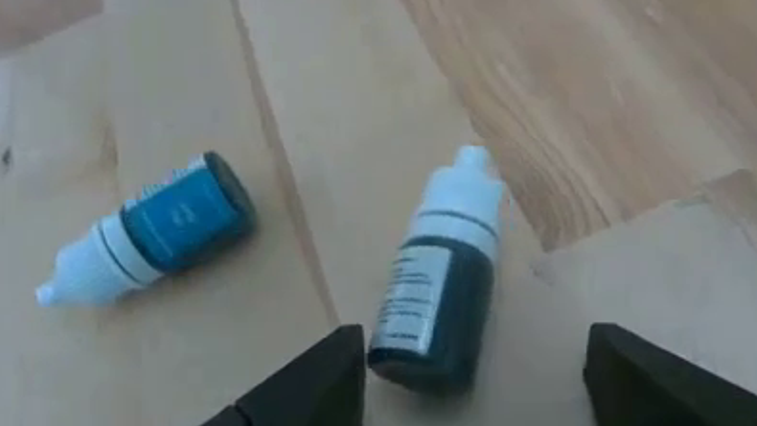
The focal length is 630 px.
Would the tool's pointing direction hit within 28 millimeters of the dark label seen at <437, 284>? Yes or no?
Yes
